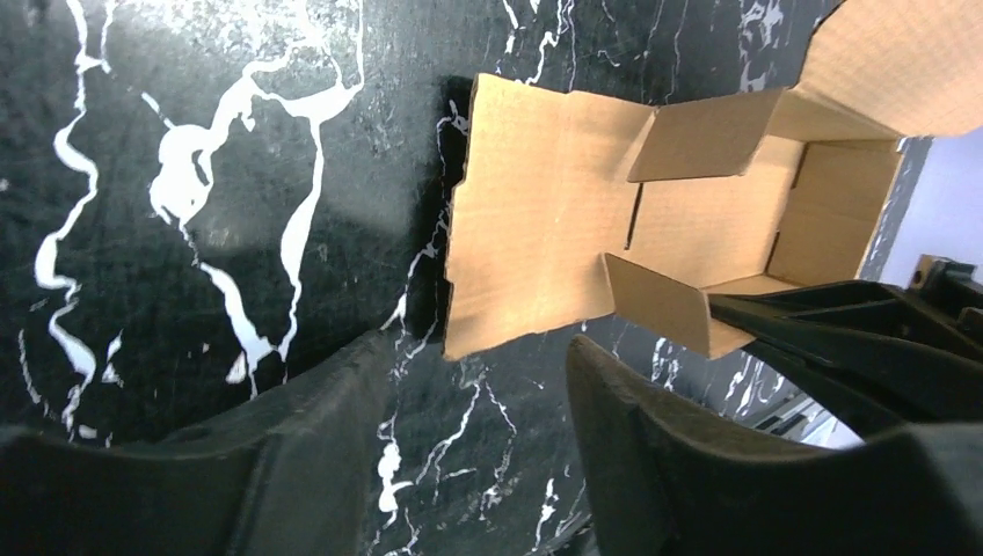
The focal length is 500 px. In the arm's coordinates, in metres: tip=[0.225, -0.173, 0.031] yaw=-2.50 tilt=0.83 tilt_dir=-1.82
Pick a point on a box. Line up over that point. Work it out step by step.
Box: pixel (636, 207)
Where the gripper would land: (445, 325)
Error right in the picture ≈ 0.106 m
Error up in the picture ≈ 0.021 m
Picture right, in the arm's axes = (cos(yaw), sin(yaw)) = (cos(-2.50), sin(-2.50)) = (-0.801, -0.598)
Picture up, in the arm's axes = (-sin(yaw), cos(yaw)) = (0.598, -0.801)
Move = error right × picture right + error up × picture up = 0.106 × (-0.801, -0.598) + 0.021 × (0.598, -0.801) = (-0.072, -0.080) m
Target = tip + move = (0.225, -0.173) + (-0.072, -0.080) = (0.153, -0.253) m
Distance to move = √((-0.072)² + (-0.080)²) = 0.108 m
Already lined up (within 0.02 m)? 0.108 ≥ 0.02, so no
